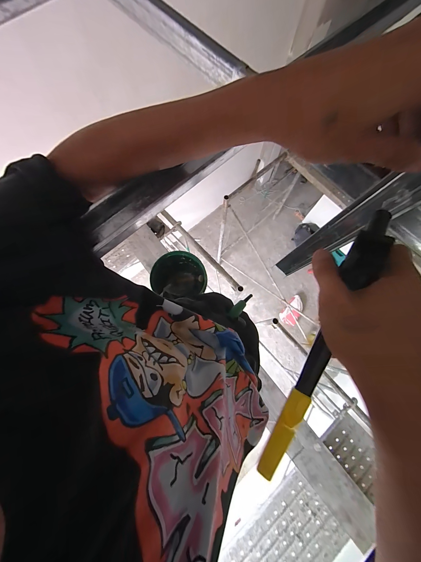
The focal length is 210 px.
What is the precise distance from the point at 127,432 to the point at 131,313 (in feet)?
0.52

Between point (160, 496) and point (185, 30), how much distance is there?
1.539 feet

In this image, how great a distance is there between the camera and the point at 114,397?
187 millimetres

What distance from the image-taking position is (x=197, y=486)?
0.632 feet

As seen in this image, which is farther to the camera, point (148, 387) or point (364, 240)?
point (148, 387)

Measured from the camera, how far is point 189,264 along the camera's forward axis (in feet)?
4.26

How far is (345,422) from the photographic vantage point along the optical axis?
50.26 inches

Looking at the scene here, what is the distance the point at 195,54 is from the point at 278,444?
1.481ft

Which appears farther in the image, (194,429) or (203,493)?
(194,429)

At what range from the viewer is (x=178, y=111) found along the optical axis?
184 millimetres

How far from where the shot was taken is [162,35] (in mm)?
288

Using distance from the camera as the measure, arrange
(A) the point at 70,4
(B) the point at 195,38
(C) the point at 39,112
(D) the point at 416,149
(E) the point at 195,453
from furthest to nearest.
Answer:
1. (C) the point at 39,112
2. (A) the point at 70,4
3. (B) the point at 195,38
4. (E) the point at 195,453
5. (D) the point at 416,149

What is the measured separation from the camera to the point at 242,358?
1.370 feet

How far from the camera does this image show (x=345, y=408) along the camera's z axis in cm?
132.6

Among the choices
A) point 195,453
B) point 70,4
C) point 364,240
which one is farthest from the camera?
point 70,4

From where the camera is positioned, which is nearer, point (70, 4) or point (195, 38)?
point (195, 38)

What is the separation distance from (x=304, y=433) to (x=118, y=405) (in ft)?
4.57

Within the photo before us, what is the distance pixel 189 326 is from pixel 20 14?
55.4 cm

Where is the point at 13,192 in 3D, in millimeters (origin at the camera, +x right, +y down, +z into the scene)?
(-191, -86, 209)

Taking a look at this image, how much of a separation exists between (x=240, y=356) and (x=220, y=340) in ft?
0.17

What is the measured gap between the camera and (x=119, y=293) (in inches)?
10.44

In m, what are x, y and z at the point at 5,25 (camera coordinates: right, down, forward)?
(-0.317, -0.395, 0.332)

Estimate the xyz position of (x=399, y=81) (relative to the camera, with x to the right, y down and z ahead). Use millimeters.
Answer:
(107, -113, 122)
